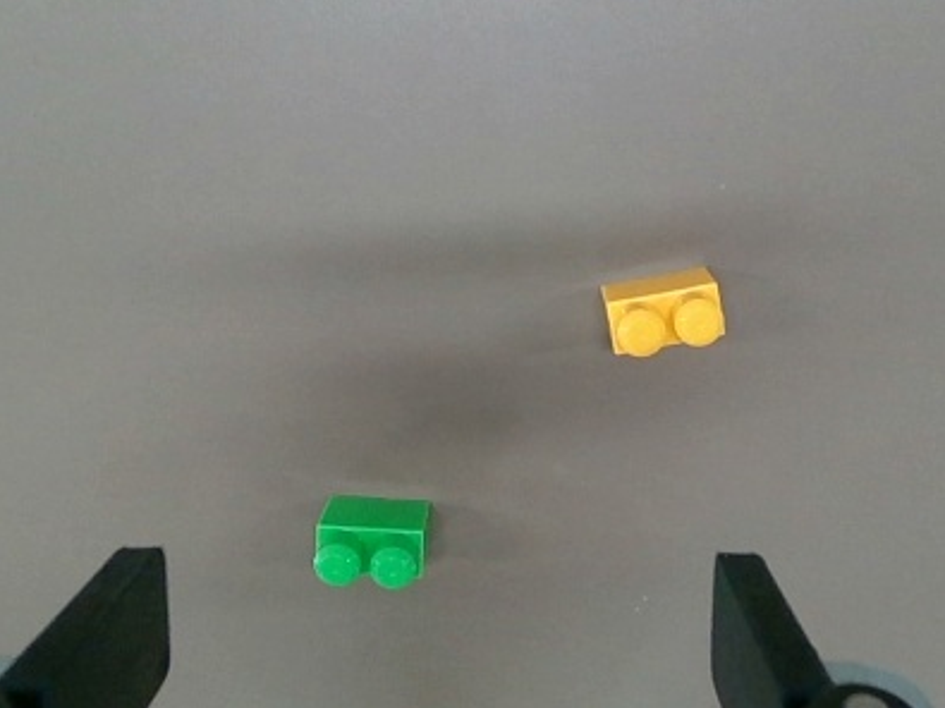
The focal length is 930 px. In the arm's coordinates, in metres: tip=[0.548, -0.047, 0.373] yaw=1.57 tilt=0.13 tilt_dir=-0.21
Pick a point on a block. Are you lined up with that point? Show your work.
Block: pixel (663, 316)
Going straight down, the gripper lands at: (502, 190)
Error right in the picture: about 0.088 m
Error up in the picture: about -0.065 m
Picture right, in the arm's axes = (cos(yaw), sin(yaw)) = (cos(1.57), sin(1.57)) = (0.001, 1.000)
Picture up, in the arm's axes = (-sin(yaw), cos(yaw)) = (-1.000, 0.001)
Move = error right * picture right + error up * picture up = 0.088 * (0.001, 1.000) + (-0.065) * (-1.000, 0.001) = (0.065, 0.088) m
Target = tip + move = (0.548, -0.047) + (0.065, 0.088) = (0.613, 0.041) m
Distance to move = sqrt(0.065^2 + 0.088^2) = 0.109 m
Lined up (within 0.02 m)? 0.109 >= 0.02, so no
